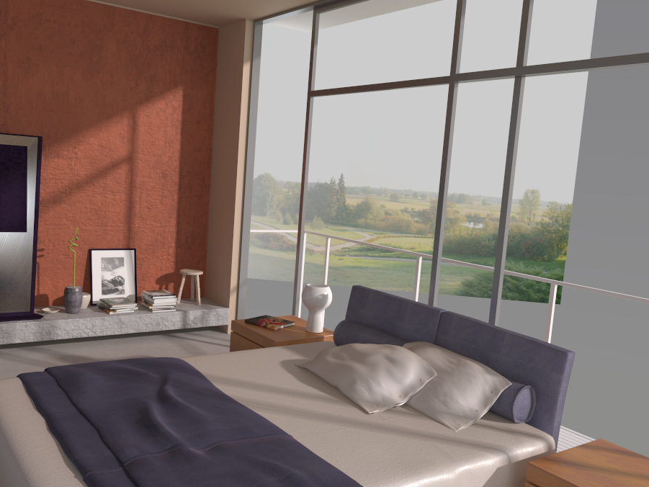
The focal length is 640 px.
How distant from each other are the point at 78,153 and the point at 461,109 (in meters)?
18.6

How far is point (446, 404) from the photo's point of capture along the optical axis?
3127 millimetres

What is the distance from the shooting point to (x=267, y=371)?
3634 millimetres

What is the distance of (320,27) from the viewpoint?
21.0 feet

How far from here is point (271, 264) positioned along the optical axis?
23.7 meters

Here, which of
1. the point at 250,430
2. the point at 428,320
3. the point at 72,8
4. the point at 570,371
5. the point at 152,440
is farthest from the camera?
the point at 72,8

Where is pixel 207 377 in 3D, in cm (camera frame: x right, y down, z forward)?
(-63, 73, 344)

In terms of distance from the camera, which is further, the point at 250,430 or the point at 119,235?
the point at 119,235

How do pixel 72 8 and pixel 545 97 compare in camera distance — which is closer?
pixel 72 8

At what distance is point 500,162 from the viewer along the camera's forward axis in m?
22.8

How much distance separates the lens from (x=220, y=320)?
6.51m

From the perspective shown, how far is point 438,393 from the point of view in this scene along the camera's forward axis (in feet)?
10.5

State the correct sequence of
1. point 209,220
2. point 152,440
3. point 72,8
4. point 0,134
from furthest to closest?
point 209,220
point 72,8
point 0,134
point 152,440

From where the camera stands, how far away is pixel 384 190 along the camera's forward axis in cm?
2316

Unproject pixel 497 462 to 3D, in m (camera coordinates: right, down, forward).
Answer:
(0.74, 0.94, 2.74)

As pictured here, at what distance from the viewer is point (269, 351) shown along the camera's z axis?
4029 millimetres

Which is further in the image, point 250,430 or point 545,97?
point 545,97

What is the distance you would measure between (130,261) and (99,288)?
406 mm

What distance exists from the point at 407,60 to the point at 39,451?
21850 millimetres

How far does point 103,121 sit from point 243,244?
1802 mm

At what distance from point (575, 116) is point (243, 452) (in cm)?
2261

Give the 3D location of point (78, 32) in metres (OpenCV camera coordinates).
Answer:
(-2.27, -1.95, 5.90)

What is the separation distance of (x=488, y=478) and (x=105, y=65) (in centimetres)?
513
